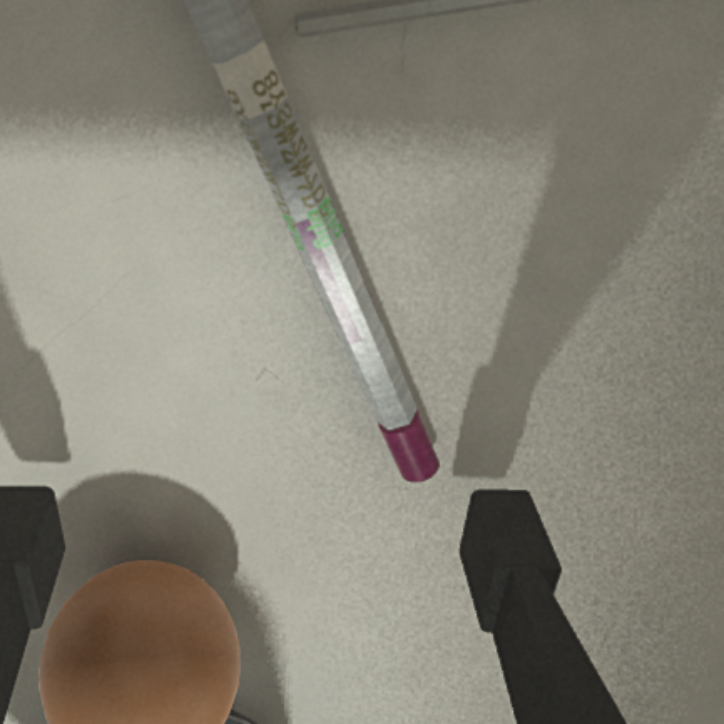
Is my end effector aligned on the surface at (281,61) inside 0.04 meters? Return a boolean. Answer: false
I'm teleoperating. How do I nudge the gripper in its own frame to get to the pencil located at (295,181)? Answer in a sentence. Answer: Shift 0.005 meters right, 0.063 meters up and 0.006 meters forward.
Which one's nearer to the gripper jaws — the ball located at (141,651) or the surface at (631,348)? Tell me briefly. Answer: closer: the ball located at (141,651)
For the surface at (253,92), what's the left/right correction for the gripper? Tell me briefly. Answer: Probably 0.001 meters left.
Vertical offset of the surface at (253,92) w.r.t. gripper axis, tool frame. Answer in a sentence. Answer: I'd say 0.075 meters up.
